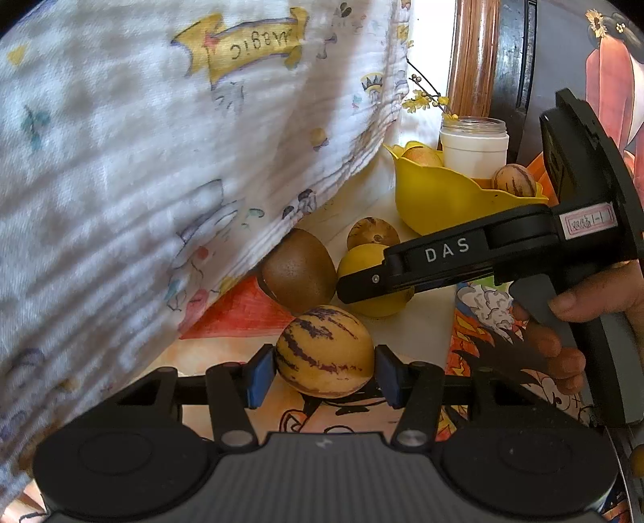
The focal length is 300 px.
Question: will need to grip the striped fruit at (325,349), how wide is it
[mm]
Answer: 47

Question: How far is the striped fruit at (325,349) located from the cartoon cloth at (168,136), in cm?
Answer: 10.6

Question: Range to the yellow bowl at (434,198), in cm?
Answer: 28.5

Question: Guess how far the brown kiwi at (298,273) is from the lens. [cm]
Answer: 19.8

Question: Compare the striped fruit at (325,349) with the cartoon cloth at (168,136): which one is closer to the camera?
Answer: cartoon cloth

